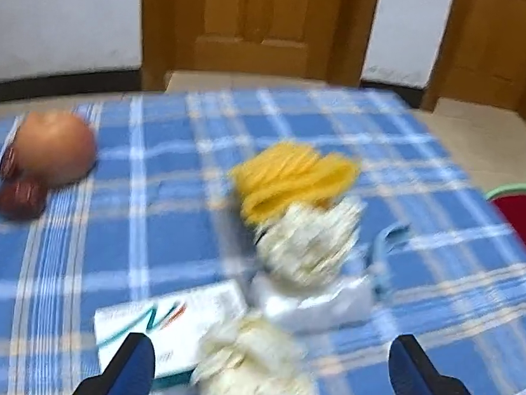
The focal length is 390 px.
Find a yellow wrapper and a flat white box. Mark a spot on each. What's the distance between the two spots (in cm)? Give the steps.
Yellow wrapper: at (294, 179), depth: about 24.8 cm
Flat white box: at (167, 325), depth: about 21.0 cm
Offset across the image: about 11.3 cm
Depth offset = 24.8 - 21.0 = 3.8 cm
Straight-line distance = sqrt(offset across the image^2 + depth offset^2) = sqrt(11.3^2 + 3.8^2) = 11.9 cm
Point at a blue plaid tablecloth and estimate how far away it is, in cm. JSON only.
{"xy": [27, 388], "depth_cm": 18.5}
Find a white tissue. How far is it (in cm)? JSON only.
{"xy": [313, 306], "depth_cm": 22.6}
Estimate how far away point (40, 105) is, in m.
1.494
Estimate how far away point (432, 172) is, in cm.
38.2
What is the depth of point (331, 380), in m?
0.218
